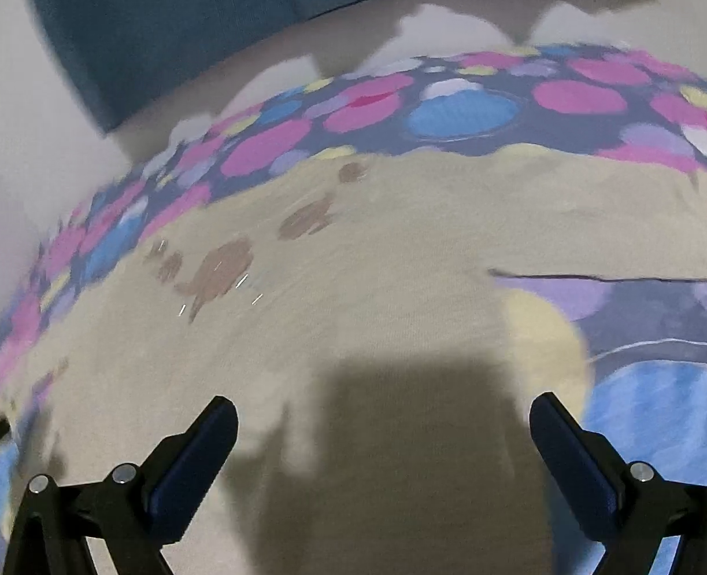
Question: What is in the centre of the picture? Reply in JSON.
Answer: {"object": "beige garment"}

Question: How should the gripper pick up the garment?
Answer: Gently pinch a fold or edge of the fabric and lift slowly, without grabbing the cloth underneath.

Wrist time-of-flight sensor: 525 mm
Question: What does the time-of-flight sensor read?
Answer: 525 mm

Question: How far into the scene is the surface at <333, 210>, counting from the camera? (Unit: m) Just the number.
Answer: 0.296

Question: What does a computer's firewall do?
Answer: Filters network traffic

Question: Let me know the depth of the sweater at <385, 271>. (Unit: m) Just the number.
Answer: 0.222

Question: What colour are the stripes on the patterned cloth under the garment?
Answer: The cloth has no stripes; it has round spots in pink, blue, purple, yellow and white.

